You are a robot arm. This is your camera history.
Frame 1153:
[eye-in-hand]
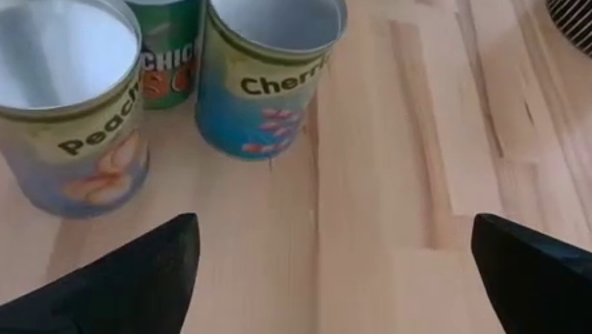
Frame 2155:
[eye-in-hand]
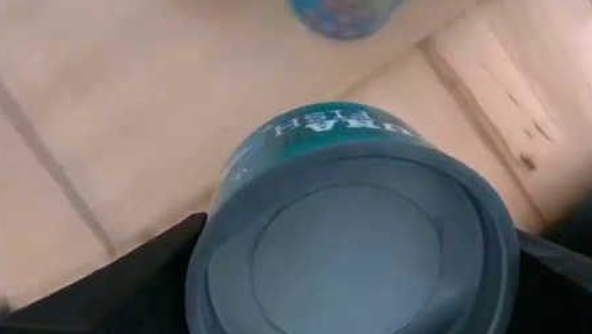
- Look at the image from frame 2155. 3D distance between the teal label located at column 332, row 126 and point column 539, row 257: 4.5 cm
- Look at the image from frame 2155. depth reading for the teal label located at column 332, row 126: 8.3 cm
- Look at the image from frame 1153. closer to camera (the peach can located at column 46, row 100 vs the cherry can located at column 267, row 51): the peach can
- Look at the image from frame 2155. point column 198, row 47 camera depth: 23.1 cm
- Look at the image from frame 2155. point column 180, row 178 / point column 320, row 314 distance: 15.3 cm
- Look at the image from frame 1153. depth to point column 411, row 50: 35.7 cm
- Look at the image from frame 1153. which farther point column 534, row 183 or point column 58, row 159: point column 534, row 183
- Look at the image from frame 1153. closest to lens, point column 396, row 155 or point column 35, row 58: point column 35, row 58
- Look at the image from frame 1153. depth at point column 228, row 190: 25.7 cm
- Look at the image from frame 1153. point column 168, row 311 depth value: 8.8 cm
